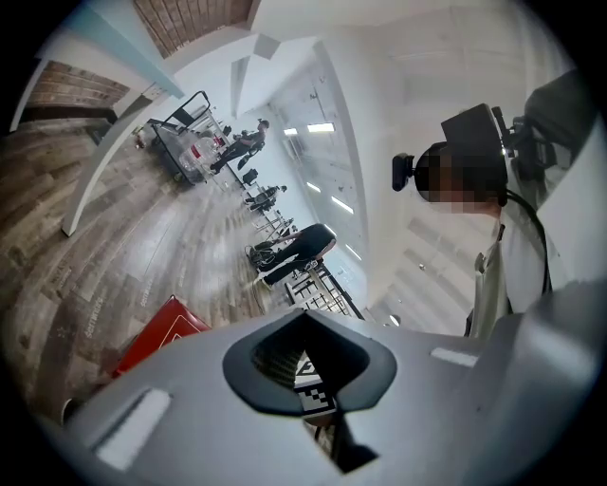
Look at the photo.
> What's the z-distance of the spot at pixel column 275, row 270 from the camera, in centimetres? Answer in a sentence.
Measured from the camera, the spot at pixel column 275, row 270 is 214.8 centimetres away.
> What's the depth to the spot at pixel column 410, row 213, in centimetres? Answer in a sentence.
The spot at pixel column 410, row 213 appears at a camera distance of 304.4 centimetres.
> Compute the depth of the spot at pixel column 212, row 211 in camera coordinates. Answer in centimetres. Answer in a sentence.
The spot at pixel column 212, row 211 appears at a camera distance of 189.1 centimetres.
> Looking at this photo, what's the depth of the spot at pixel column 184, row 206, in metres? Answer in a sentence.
The distance between the lens and the spot at pixel column 184, row 206 is 1.239 metres.
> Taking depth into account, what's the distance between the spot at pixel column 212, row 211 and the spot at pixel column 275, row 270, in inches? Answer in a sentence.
Taking depth into account, the spot at pixel column 212, row 211 and the spot at pixel column 275, row 270 are 50.9 inches apart.
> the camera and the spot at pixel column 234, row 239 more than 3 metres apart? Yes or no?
no
